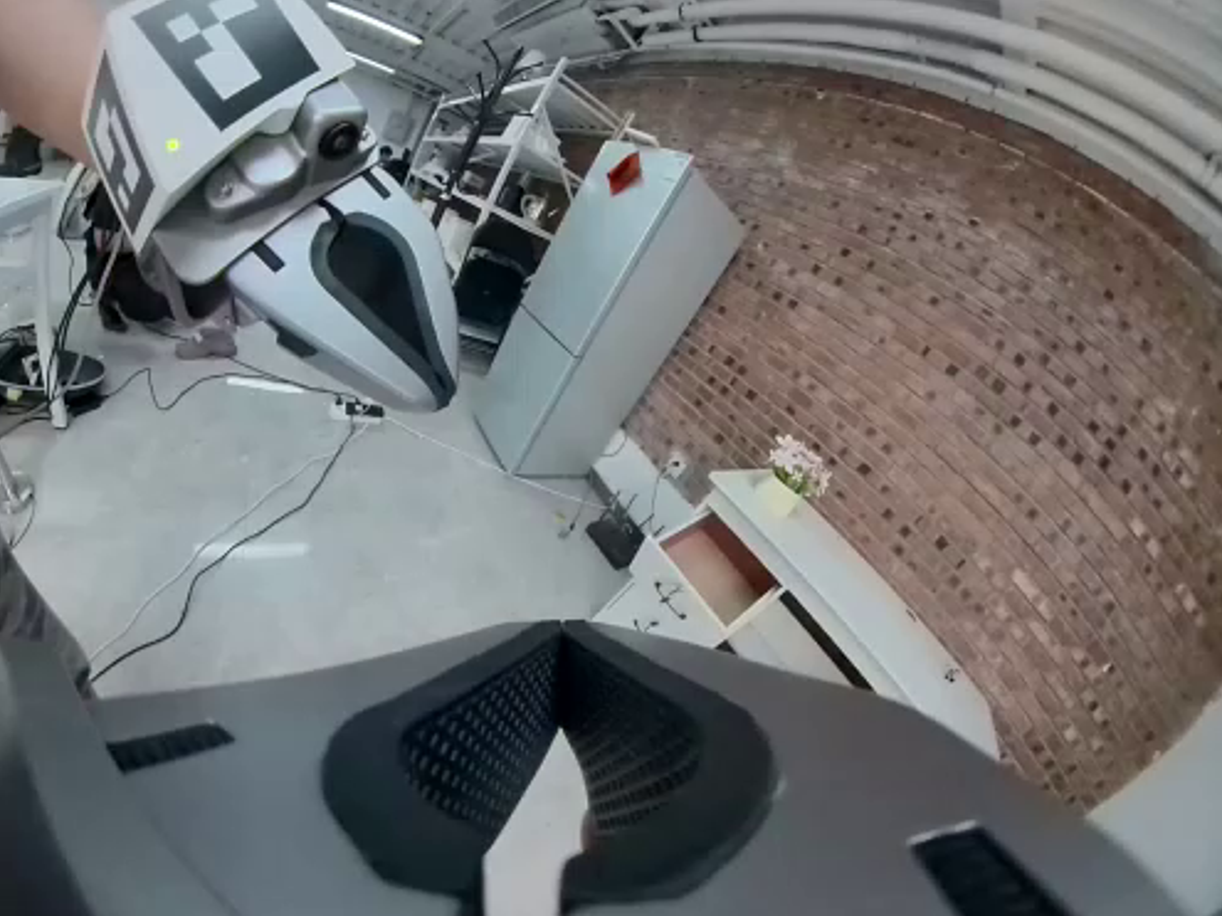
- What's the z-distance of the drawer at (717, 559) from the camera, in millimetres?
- Approx. 1074 millimetres.
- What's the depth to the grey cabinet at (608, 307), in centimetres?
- Approx. 138.5 centimetres.
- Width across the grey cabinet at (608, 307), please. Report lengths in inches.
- Approx. 28.4 inches.
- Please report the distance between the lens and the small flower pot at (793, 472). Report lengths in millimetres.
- Approx. 934 millimetres.
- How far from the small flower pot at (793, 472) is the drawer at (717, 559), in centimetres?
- Approx. 34.9 centimetres.
